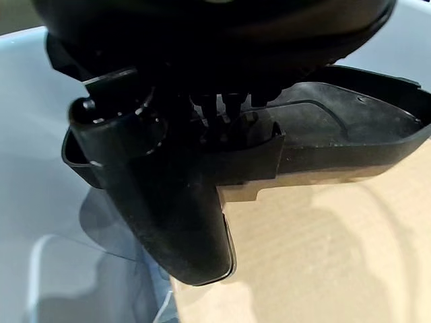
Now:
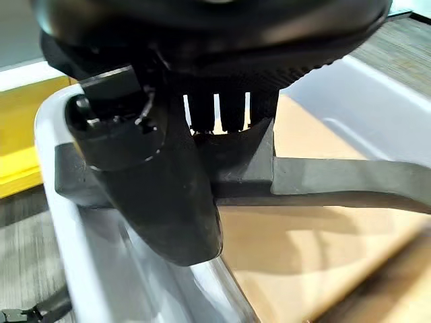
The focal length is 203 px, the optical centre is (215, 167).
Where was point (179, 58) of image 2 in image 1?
on the gripper
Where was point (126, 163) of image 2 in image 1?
on the gripper
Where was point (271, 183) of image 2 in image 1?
moved
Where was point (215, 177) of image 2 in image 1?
moved
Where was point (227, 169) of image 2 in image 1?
moved
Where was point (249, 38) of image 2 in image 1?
on the gripper
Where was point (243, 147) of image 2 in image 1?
moved
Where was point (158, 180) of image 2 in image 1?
on the gripper
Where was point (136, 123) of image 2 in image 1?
on the gripper
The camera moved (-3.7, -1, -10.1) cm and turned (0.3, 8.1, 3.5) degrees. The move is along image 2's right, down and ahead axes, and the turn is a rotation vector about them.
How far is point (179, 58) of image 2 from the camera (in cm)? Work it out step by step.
Same point in image 1: it moves with the camera, so can't triangulate
Depth ≈ 5.2 cm
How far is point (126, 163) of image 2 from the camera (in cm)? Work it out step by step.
Same point in image 1: it moves with the camera, so can't triangulate
Depth ≈ 6.0 cm
